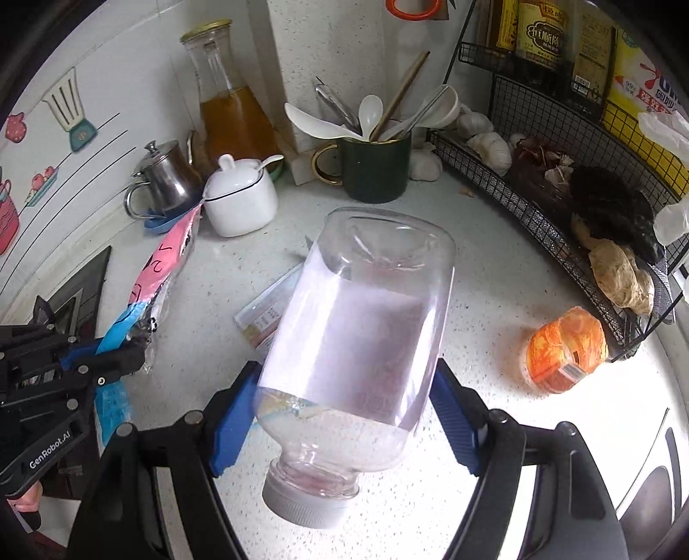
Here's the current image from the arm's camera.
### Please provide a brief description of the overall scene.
The photograph shows a speckled, light-coloured kitchen counter viewed from a camera mounted on a gripper, which is handling a transparent item in the foreground. Towards the back are a metal pot, a white lidded jar, a glass vessel of amber liquid and assorted utensils. A black wire rack holding garlic, other foodstuffs and bottles stands on the right.

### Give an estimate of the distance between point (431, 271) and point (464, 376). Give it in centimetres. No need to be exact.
~13 centimeters

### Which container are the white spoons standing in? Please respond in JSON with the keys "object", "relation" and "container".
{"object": "white spoons", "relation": "in", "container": "dark green mug"}

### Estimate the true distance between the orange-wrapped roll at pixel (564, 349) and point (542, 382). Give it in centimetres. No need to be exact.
~3 centimeters

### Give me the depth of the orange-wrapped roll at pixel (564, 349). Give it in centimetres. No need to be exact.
~14 centimeters

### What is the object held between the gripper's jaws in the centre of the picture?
A clear plastic bottle

